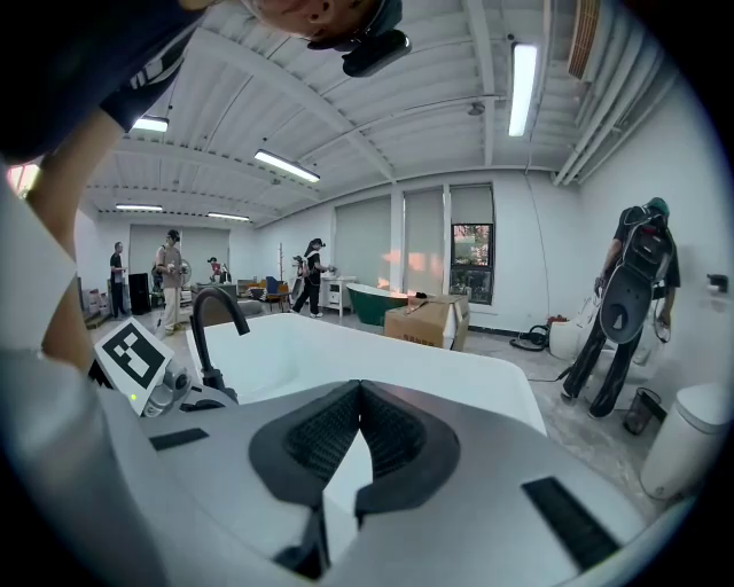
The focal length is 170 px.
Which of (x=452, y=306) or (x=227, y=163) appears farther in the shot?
(x=227, y=163)

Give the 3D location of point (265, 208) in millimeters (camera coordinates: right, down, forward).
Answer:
(-2825, -2541, 4293)

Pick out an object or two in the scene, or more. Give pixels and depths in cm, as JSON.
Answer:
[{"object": "green tub", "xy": [377, 302], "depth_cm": 284.2}]

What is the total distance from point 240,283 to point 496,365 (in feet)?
20.996

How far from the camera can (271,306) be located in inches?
166.19

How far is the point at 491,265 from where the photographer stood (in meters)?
2.540

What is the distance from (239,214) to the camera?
4187 mm

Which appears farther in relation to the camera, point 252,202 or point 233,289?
point 252,202

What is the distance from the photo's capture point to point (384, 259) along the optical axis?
346.5 cm

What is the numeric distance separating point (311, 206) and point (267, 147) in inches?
87.58

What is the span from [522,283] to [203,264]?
7.624m

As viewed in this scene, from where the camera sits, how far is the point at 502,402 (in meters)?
0.444

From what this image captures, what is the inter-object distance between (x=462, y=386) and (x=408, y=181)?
3.527 meters

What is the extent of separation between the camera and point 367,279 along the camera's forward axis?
3.722 meters

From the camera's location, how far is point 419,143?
2036 millimetres

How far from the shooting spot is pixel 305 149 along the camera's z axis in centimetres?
219.2

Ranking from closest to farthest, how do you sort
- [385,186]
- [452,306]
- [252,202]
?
[452,306]
[385,186]
[252,202]

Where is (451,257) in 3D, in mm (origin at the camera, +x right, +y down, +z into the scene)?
(1559, -701, 2886)
